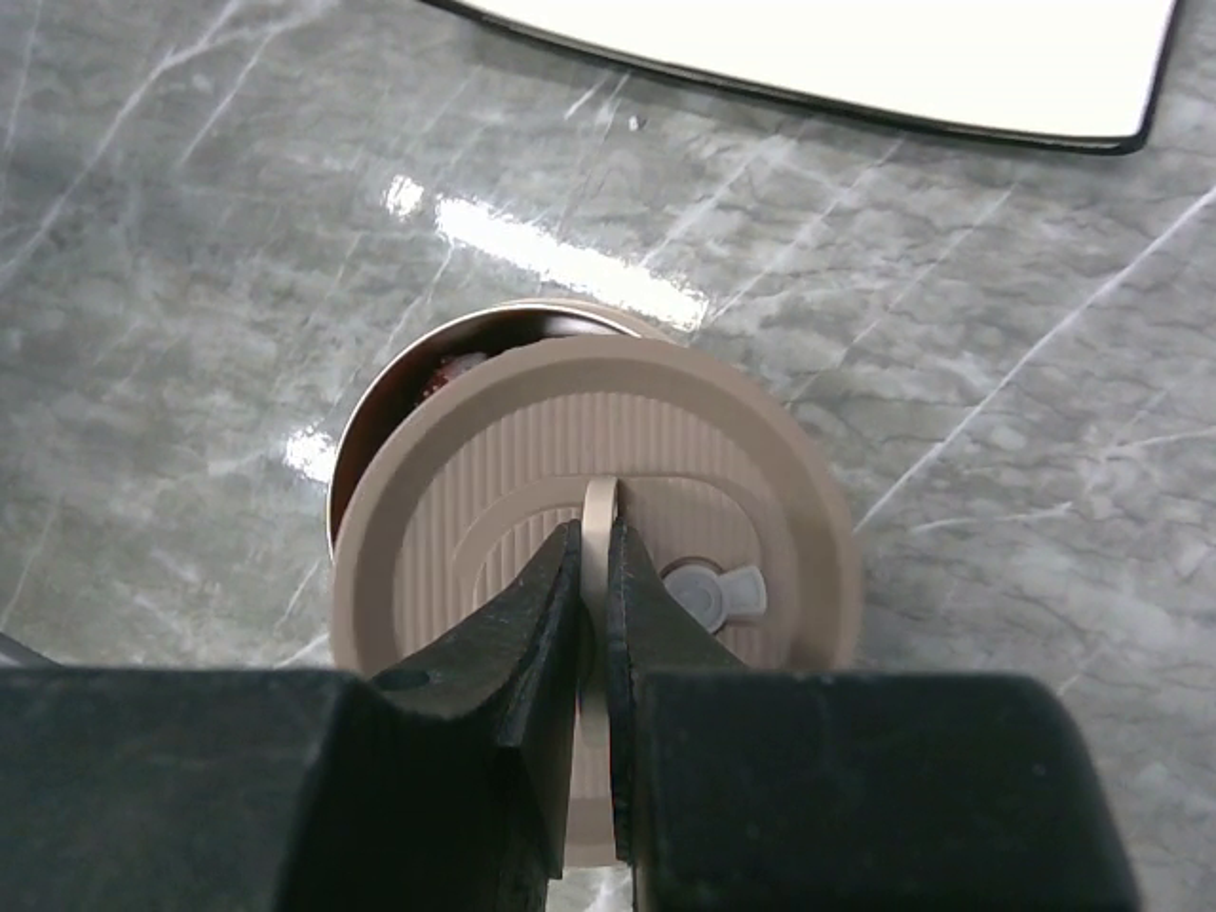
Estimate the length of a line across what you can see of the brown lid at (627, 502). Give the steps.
Real size ≈ 10.1 cm
Endpoints: (350, 506), (842, 500)
Apparent size = √((842 - 350)² + (506 - 500)²) = 492 px
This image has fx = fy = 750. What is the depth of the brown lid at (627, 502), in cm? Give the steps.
Distance = focal length × real size / apparent size = 750 × 10.1 / 492 = 15.4 cm
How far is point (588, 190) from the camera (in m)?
0.242
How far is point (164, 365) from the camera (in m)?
0.266
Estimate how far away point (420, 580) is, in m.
0.165
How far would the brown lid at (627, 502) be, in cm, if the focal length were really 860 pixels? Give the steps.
Distance = focal length × real size / apparent size = 860 × 10.1 / 492 = 17.7 cm
